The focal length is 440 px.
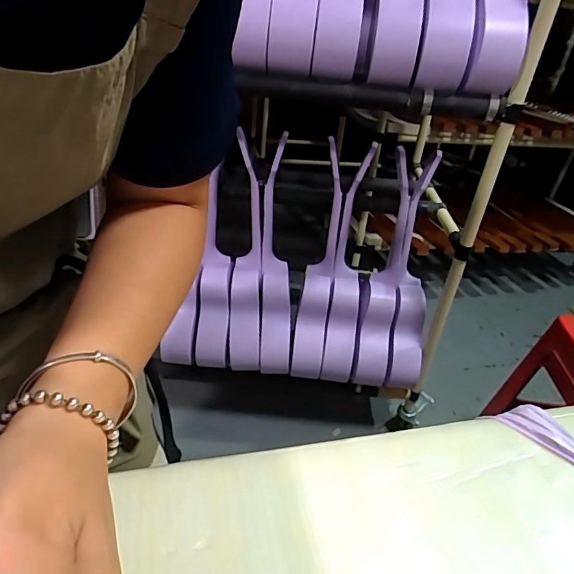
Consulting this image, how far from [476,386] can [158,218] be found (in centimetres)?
136.7

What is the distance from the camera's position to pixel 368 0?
0.706 meters

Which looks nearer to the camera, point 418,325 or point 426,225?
point 418,325

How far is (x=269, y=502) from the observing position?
0.847 ft

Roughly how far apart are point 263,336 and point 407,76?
0.628m

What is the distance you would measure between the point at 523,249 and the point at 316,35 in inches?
56.02

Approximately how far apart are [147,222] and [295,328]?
30.55 inches

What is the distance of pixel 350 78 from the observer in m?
0.730

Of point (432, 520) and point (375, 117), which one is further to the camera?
point (375, 117)

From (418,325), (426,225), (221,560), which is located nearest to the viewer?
(221,560)

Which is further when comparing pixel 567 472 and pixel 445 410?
pixel 445 410

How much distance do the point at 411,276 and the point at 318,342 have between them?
0.282m

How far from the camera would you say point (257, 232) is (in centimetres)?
104.9

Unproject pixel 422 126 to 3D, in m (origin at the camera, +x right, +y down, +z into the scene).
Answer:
(0.408, -0.485, 1.300)

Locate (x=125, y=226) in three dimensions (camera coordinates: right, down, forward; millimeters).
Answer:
(-105, -39, 284)

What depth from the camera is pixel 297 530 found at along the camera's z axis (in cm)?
24.6

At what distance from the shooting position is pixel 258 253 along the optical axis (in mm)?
1052

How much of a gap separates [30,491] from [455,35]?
79.8 centimetres

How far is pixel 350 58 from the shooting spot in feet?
2.318

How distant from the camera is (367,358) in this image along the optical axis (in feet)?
3.398

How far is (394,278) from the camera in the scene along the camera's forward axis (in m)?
1.038

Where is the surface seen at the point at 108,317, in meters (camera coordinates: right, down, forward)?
(-0.092, 0.016, 0.228)

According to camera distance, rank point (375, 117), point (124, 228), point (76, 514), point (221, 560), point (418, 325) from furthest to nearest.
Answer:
point (375, 117) → point (418, 325) → point (124, 228) → point (221, 560) → point (76, 514)
